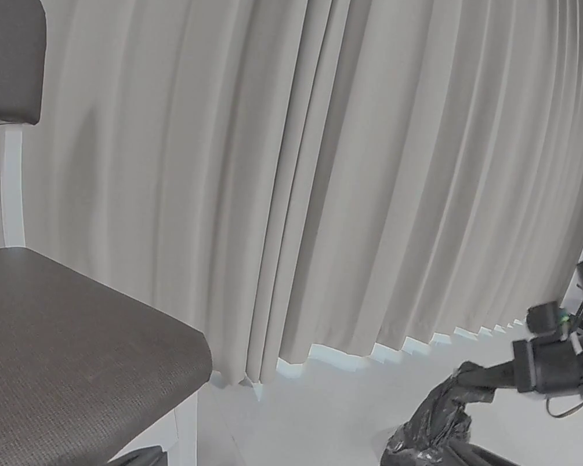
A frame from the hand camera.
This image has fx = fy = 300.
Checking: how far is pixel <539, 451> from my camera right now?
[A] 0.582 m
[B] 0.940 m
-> [A] 0.582 m
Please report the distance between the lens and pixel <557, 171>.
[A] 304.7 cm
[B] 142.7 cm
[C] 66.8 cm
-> [B] 142.7 cm
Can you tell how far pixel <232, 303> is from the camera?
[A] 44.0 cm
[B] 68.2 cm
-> [B] 68.2 cm
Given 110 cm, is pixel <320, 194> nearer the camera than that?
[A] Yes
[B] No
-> [A] Yes
